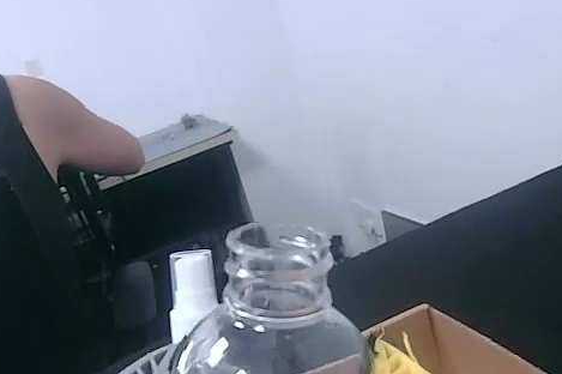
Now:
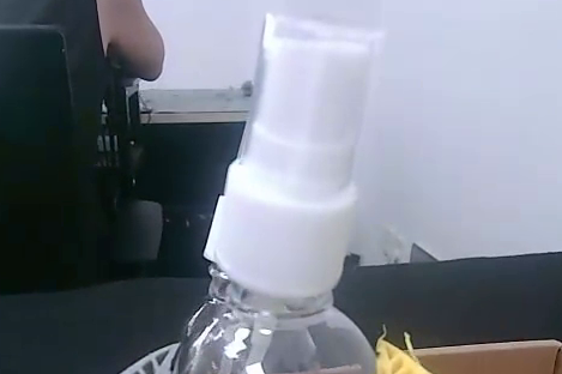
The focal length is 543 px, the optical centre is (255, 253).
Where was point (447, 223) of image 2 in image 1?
[402, 182]
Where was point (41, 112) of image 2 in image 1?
[11, 243]
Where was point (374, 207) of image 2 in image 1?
[337, 189]
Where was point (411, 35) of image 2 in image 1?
[310, 27]
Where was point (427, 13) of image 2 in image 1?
[316, 4]
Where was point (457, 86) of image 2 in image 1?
[364, 61]
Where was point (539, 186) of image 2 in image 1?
[464, 126]
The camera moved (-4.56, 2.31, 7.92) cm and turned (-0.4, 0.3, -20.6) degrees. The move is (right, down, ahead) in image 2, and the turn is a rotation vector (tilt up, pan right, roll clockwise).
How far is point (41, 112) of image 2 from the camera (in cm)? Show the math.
Match in image 1: (11, 243)
Lens distortion: small
Corrected for the turn = (11, 243) rotated by (0.4, -0.3, 20.6) degrees = (27, 153)
Parallax in y = 153 - 112 = 41 px
Pixels from centre = 153 - 253 = -100 px
Depth = (focal length * move down - pixels from centre * move ahead) / parallax = (543 * 2.31 - (-100) * 7.92) / 41 = (1254.33 - (-792)) / 41 = 2046.33 / 41 = 49.9 cm
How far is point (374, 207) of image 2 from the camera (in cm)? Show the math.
Match in image 1: (337, 189)
Lens distortion: small
Corrected for the turn = (337, 189) rotated by (0.4, -0.3, 20.6) degrees = (352, 218)
Parallax in x = 352 - 374 = -22 px
Pixels from centre = 352 - 255 = 97 px
Depth = (focal length * move right - pixels from centre * move ahead) / parallax = (543 * (-4.56) - 97 * 7.92) / (-22) = (-2476.08 - 768.24) / (-22) = -3244.32 / (-22) = 147.5 cm
